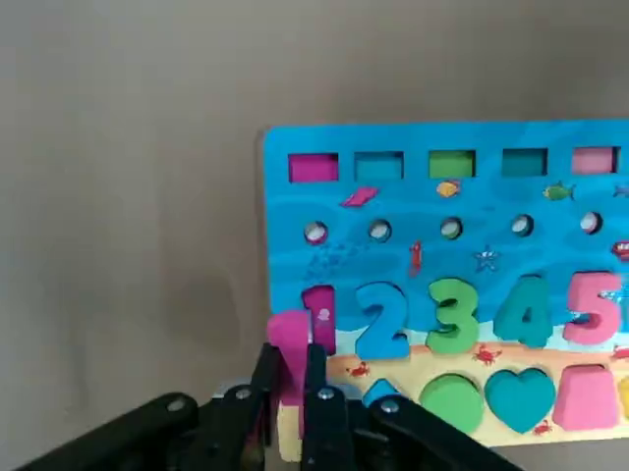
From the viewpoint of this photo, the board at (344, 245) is 21 cm away.
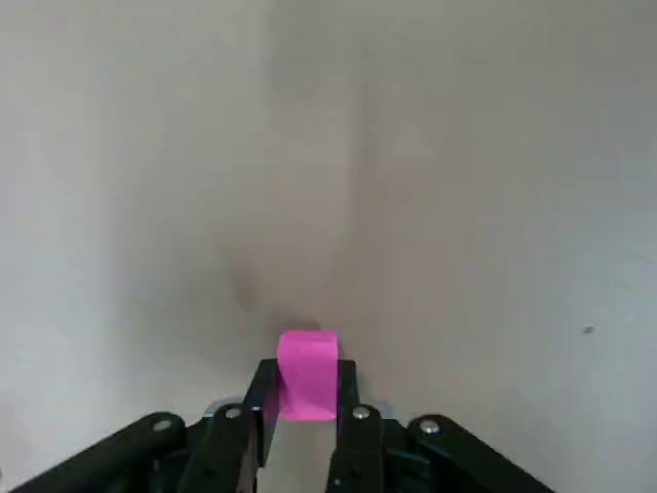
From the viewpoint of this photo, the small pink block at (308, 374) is 15 cm away.
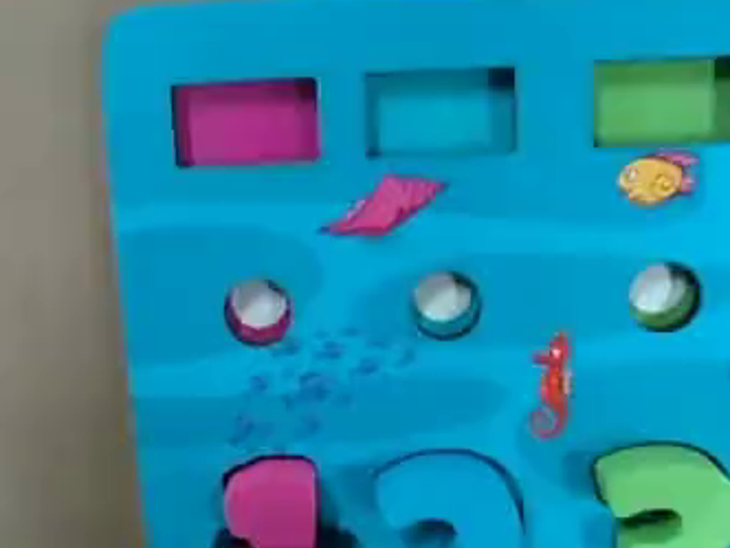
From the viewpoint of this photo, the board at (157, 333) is 14 cm away.
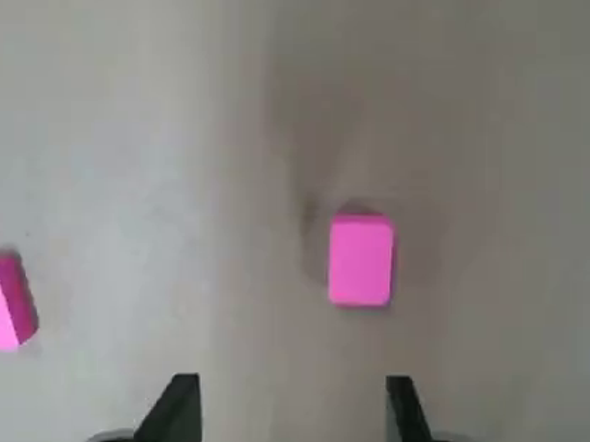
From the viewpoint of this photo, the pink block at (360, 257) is 21 cm away.
